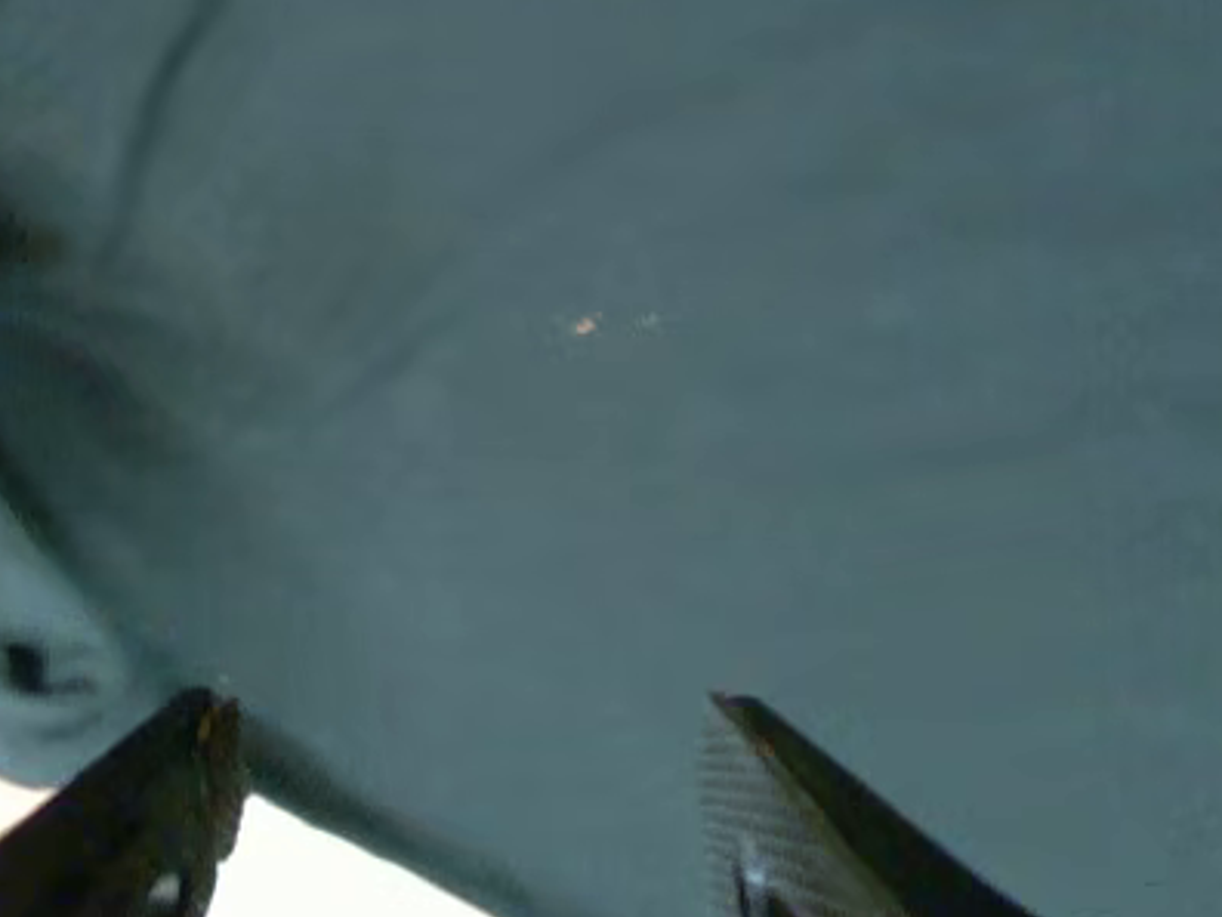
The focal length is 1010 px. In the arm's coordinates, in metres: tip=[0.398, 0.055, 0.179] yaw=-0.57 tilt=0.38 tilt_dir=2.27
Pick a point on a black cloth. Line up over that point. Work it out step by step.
Black cloth: at (680, 254)
Where the gripper would land: (730, 291)
Error right in the picture ≈ -0.014 m
Error up in the picture ≈ 0.009 m
Picture right, in the arm's axes = (cos(yaw), sin(yaw)) = (cos(-0.57), sin(-0.57)) = (0.842, -0.540)
Picture up, in the arm's axes = (-sin(yaw), cos(yaw)) = (0.540, 0.842)
Move = error right × picture right + error up × picture up = -0.014 × (0.842, -0.540) + 0.009 × (0.540, 0.842) = (-0.007, 0.015) m
Goal = tip + move = (0.398, 0.055) + (-0.007, 0.015) = (0.391, 0.070) m
Distance to move = √((-0.007)² + 0.015²) = 0.017 m
Lined up before the move (within 0.02 m)? 0.017 < 0.02, so yes
